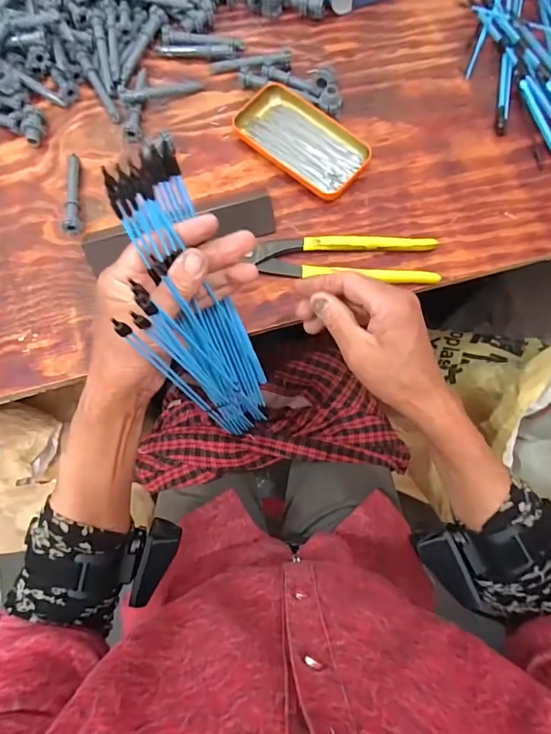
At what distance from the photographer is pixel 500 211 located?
17.92 inches

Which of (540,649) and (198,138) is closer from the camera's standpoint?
(540,649)

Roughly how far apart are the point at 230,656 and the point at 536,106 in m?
0.601

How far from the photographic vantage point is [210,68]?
50.5 cm

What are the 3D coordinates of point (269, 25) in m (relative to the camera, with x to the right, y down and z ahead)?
(-0.008, -0.424, 0.527)

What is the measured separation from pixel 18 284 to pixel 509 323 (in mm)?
1077

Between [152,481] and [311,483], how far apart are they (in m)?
0.224

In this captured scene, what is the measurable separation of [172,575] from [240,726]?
0.341 m

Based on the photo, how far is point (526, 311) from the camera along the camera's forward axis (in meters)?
1.040

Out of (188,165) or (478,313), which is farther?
(478,313)

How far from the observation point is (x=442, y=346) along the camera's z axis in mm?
854

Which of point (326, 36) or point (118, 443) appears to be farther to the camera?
point (326, 36)

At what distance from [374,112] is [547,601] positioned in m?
0.497

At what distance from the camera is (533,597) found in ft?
1.080

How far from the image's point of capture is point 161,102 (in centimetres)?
49.8

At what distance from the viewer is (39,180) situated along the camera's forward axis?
47.8 cm

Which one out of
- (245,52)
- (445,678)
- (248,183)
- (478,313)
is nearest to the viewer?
(445,678)

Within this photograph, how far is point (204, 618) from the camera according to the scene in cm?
30.1

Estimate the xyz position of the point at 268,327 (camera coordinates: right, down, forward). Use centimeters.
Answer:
(-0.7, -4.0, 43.6)

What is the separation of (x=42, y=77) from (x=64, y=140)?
9.1cm

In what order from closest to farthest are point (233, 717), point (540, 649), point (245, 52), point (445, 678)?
point (233, 717) → point (445, 678) → point (540, 649) → point (245, 52)

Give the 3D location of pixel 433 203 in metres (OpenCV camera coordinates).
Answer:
(0.167, -0.174, 0.458)

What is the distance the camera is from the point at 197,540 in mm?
556
